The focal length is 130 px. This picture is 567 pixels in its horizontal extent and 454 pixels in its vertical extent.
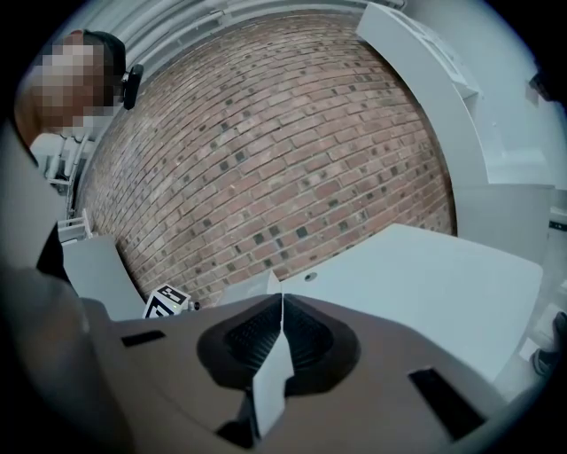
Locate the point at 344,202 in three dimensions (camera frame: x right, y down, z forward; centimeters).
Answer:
(24.9, -10.2, 54.2)

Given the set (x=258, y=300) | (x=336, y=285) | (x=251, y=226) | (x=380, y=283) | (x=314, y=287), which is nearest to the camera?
(x=258, y=300)

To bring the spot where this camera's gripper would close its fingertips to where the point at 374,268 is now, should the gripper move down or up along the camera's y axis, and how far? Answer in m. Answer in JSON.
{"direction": "down", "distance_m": 0.083}

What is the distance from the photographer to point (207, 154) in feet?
1.669

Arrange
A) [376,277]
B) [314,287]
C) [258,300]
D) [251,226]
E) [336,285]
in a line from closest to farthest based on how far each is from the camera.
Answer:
[258,300]
[376,277]
[336,285]
[314,287]
[251,226]

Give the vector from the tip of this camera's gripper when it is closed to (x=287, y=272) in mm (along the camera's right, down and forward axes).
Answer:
(14, 159, 487)

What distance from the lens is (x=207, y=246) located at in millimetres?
577

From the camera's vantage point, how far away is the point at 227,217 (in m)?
0.555

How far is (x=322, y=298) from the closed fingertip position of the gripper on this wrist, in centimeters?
34.4

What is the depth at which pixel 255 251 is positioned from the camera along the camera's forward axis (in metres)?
0.579

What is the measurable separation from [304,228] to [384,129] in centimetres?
64.4

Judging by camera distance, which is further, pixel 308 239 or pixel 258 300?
pixel 308 239

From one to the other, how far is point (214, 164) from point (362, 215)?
0.696 metres

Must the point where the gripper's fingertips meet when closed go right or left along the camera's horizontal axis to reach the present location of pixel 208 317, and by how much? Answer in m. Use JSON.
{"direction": "left", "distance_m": 0.040}

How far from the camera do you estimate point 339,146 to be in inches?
19.79

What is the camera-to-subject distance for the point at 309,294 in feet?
1.391

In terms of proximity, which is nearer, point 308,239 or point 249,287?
point 249,287

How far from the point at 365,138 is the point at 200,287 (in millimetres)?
1112

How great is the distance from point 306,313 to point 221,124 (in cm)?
73.0

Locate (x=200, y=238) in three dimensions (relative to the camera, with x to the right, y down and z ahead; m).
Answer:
(-0.406, 0.055, 0.571)

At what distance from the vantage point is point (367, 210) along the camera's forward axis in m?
0.546

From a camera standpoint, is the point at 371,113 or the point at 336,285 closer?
the point at 336,285

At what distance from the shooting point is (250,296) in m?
0.426

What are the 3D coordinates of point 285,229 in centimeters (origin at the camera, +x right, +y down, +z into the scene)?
(-0.1, 1.2, 56.2)

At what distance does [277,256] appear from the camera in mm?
582

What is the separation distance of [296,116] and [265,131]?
0.152 meters

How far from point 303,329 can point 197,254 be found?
0.684 meters
